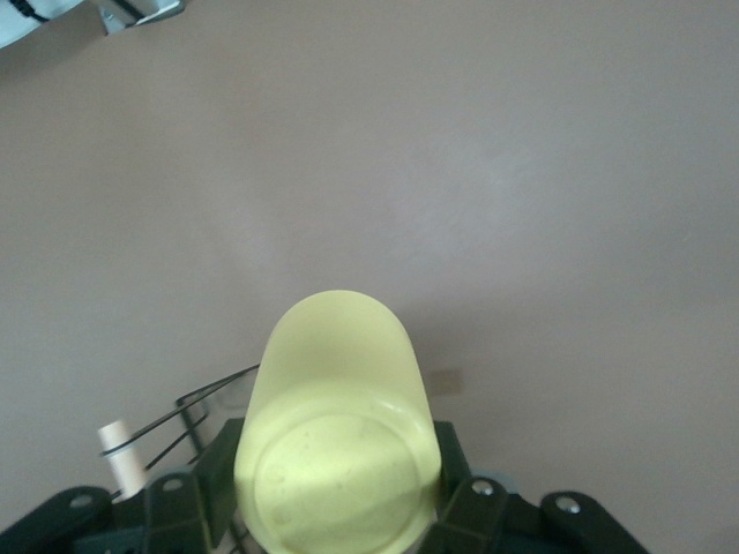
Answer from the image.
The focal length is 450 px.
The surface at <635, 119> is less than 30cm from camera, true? no
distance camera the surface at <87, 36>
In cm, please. 43.9cm
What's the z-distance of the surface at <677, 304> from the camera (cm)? 37.7cm
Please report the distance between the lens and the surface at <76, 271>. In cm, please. 44.9cm
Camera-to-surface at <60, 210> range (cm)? 44.9cm
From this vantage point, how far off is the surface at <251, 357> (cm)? 42.9cm
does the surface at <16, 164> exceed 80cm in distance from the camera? no
